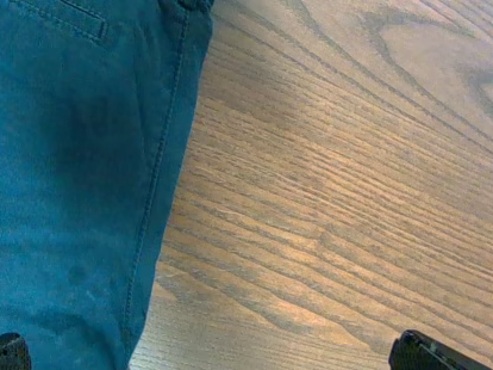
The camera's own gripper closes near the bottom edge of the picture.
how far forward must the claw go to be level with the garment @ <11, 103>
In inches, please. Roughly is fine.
approx. 5 inches

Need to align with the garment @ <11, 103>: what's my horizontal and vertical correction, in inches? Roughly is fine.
left: 4 inches, then up: 2 inches

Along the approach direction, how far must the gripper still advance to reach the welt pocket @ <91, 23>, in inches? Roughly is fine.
approx. 6 inches

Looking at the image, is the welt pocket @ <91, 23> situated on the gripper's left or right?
left

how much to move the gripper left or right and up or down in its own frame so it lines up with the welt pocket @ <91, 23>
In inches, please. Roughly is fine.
left: 3 inches, then up: 3 inches

